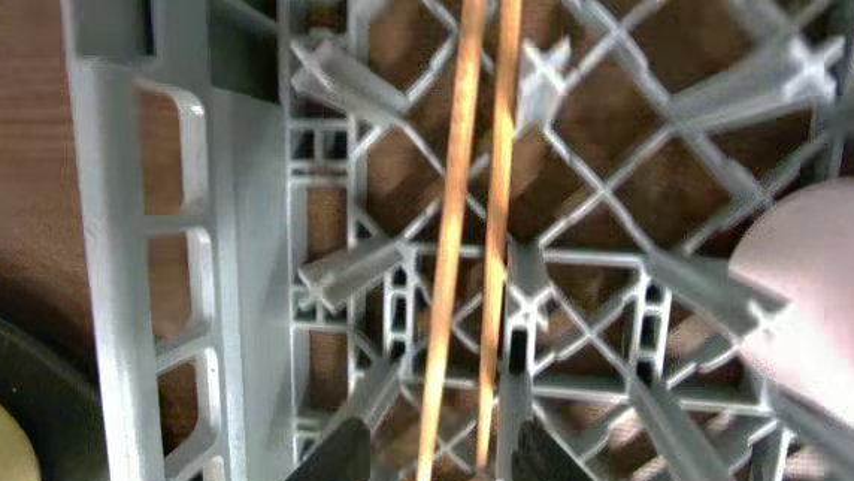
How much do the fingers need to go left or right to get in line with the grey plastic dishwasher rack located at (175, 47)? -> 7.5 cm to the left
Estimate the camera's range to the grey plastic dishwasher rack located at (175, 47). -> about 13.7 cm
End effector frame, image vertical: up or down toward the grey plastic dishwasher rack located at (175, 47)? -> up
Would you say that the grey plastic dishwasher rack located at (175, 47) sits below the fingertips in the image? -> no
